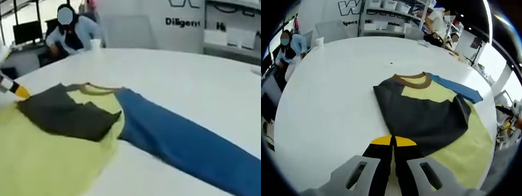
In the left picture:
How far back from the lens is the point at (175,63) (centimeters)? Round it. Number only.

79

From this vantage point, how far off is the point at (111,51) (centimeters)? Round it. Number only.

111

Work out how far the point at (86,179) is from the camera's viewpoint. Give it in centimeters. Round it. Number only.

22

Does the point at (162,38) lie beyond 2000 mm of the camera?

Yes.

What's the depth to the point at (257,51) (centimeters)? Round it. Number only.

175

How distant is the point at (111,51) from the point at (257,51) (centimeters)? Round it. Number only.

174

